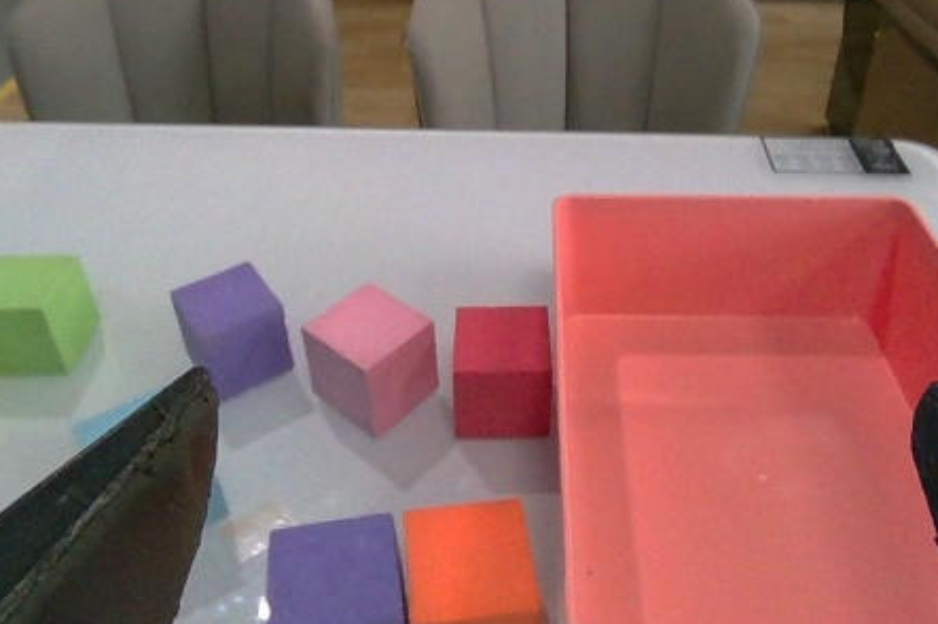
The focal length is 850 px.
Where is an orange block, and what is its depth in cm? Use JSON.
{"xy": [479, 620], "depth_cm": 38.0}
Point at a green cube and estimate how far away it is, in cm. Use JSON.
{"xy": [26, 318], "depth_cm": 56.6}
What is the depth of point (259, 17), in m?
1.17
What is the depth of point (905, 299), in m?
0.57
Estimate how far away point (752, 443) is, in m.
0.54
